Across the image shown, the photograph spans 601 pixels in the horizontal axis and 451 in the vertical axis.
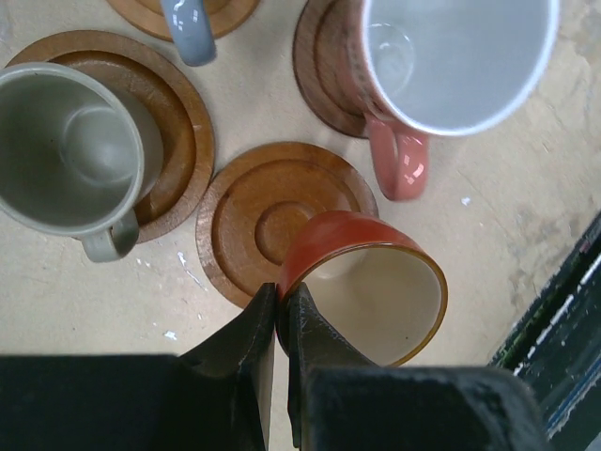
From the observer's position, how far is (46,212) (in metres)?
0.154

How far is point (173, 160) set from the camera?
0.648 feet

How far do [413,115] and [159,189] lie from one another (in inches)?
5.50

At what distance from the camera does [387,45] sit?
0.199m

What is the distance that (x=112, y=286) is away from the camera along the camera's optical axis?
0.221 m

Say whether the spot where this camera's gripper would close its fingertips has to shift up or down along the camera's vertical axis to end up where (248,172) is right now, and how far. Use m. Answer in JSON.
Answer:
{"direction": "up", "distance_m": 0.056}

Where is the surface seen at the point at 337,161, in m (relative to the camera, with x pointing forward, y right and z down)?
(0.208, 0.018, -0.038)

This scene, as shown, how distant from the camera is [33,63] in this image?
13.3 centimetres

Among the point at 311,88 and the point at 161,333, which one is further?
the point at 161,333

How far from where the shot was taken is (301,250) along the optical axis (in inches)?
5.34

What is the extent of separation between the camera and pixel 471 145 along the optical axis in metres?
0.229

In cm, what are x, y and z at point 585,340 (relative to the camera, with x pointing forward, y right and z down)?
(28.5, 22.1, 8.8)

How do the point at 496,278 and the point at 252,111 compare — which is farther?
the point at 496,278

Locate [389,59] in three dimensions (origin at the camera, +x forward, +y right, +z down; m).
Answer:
(0.202, 0.047, -0.094)

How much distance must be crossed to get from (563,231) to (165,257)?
27.2cm

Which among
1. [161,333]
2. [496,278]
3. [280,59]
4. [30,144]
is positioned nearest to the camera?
[30,144]

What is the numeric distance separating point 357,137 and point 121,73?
0.421 feet

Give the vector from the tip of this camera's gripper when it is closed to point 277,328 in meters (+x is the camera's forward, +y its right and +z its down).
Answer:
(-0.023, -0.001, 0.009)

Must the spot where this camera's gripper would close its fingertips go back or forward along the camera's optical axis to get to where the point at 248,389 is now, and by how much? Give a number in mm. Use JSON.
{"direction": "back", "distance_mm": 90}

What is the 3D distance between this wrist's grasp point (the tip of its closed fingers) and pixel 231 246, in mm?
78

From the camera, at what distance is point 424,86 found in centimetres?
18.0

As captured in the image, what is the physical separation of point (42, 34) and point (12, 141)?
6.6 cm

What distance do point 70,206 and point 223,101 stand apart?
0.306 feet

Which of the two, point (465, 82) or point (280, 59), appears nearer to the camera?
point (465, 82)

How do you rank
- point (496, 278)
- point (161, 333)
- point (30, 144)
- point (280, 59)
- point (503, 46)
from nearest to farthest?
point (503, 46), point (30, 144), point (280, 59), point (161, 333), point (496, 278)

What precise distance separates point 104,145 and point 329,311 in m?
0.144

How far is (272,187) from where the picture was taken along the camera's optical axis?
0.687ft
